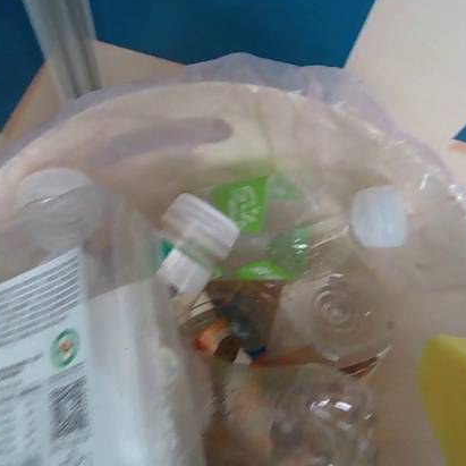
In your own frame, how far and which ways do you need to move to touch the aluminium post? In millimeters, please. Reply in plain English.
Travel 127 mm left, 44 mm up and 380 mm forward.
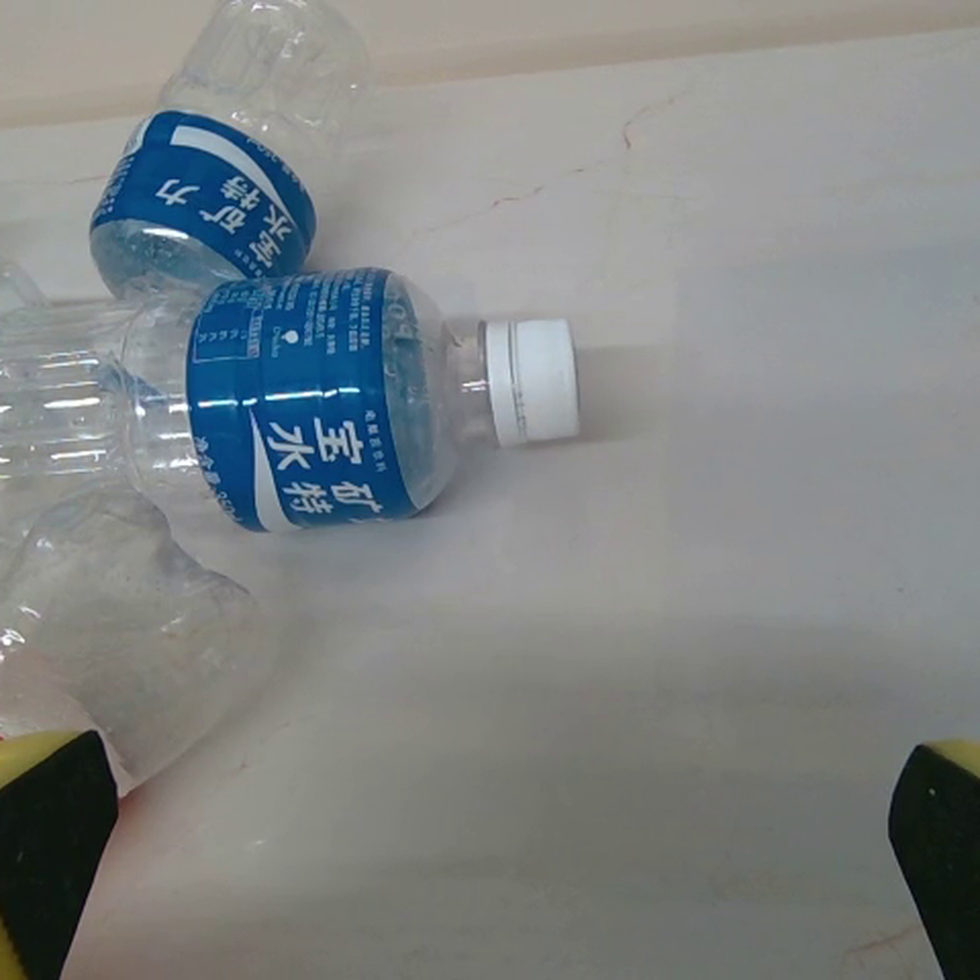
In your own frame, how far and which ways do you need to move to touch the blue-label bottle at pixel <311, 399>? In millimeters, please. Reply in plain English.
Travel 42 mm left, 11 mm up and 98 mm forward.
